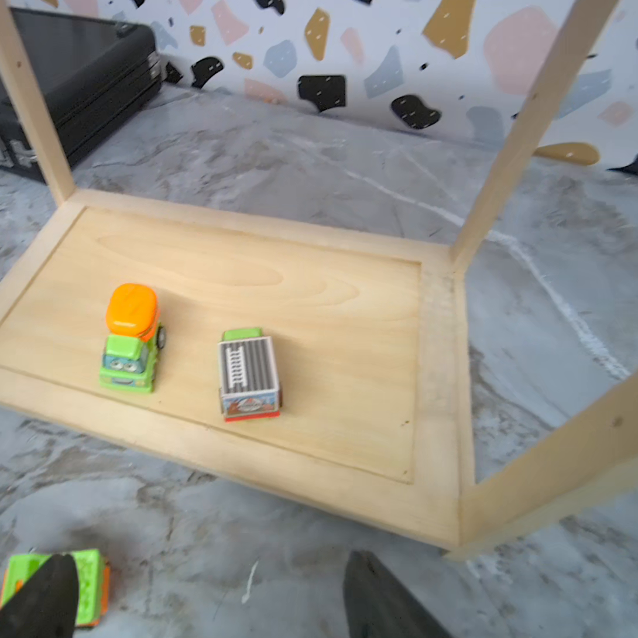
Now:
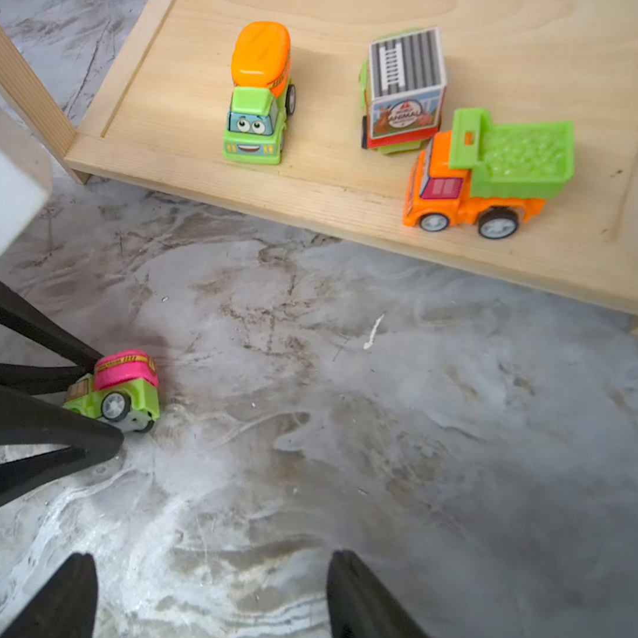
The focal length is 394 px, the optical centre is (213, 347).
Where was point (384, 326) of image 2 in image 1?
[259, 575]
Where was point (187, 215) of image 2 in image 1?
[64, 447]
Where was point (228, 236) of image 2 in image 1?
[106, 472]
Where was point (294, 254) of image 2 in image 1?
[171, 493]
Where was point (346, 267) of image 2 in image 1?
[221, 507]
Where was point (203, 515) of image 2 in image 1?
out of view
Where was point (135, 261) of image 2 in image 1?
[2, 502]
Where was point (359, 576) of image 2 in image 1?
on the gripper
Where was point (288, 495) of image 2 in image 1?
out of view
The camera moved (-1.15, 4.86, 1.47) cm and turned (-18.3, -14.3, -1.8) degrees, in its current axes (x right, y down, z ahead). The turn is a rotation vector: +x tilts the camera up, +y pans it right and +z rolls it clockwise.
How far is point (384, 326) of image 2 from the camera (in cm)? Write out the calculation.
Match in image 1: (259, 575)
Lens distortion: small, but non-square pixels can throw off triangulation
Depth by eye ≈ 18.3 cm
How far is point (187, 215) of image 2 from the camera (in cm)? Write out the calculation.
Match in image 1: (64, 447)
Lens distortion: small, but non-square pixels can throw off triangulation
Depth by eye ≈ 23.4 cm
